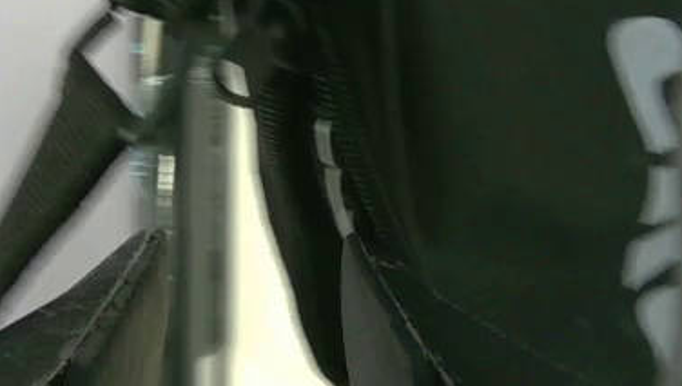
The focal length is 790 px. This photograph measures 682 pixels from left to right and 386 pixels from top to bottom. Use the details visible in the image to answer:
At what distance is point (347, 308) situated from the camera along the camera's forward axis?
134mm

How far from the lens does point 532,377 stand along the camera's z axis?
0.083m

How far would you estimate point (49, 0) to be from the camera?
0.666 m

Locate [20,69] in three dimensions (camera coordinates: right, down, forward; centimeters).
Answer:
(-27.8, -10.7, 65.6)

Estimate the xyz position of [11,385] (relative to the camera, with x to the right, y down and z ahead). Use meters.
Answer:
(-0.032, 0.019, 0.075)

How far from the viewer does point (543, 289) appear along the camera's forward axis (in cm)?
21.6

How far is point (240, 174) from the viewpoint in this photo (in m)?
0.566

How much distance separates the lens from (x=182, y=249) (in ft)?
1.889

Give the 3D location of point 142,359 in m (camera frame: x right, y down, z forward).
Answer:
(-0.029, 0.024, 0.113)

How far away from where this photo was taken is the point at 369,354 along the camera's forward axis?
10.9 centimetres

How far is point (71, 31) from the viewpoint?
0.677 m

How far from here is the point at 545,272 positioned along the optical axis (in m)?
0.215
